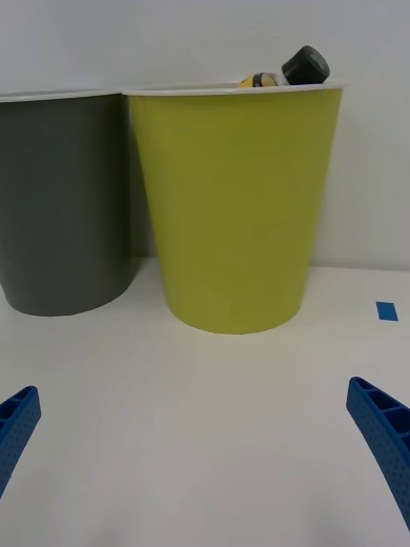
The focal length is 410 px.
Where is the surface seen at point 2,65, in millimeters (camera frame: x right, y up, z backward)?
(-252, 259, -503)

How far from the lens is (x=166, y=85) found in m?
0.476

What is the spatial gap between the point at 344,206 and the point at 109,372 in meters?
0.343

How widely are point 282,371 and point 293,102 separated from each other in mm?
224

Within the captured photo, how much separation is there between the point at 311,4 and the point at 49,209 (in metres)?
0.332

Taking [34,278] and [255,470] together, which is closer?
[255,470]

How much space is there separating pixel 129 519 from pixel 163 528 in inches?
0.88

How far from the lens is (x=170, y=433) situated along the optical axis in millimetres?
310

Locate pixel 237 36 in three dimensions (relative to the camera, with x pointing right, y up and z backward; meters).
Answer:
(0.034, 0.254, -0.440)

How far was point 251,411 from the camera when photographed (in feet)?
1.076

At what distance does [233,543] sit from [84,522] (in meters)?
0.092

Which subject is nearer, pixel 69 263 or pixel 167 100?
pixel 167 100

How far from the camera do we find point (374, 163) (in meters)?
0.482

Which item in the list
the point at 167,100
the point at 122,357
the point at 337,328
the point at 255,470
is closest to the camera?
the point at 255,470

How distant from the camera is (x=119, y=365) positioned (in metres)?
0.384

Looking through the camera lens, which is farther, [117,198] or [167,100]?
[117,198]

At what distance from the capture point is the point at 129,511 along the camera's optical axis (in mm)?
256

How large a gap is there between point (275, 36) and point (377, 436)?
0.430 metres

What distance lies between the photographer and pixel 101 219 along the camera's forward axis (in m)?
0.433

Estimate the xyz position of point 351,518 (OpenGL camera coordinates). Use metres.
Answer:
(0.089, -0.148, -0.249)

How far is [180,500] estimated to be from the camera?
0.262m

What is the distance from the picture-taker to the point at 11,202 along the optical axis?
0.387 m

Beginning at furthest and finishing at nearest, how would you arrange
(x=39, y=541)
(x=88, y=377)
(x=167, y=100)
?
(x=88, y=377) → (x=167, y=100) → (x=39, y=541)
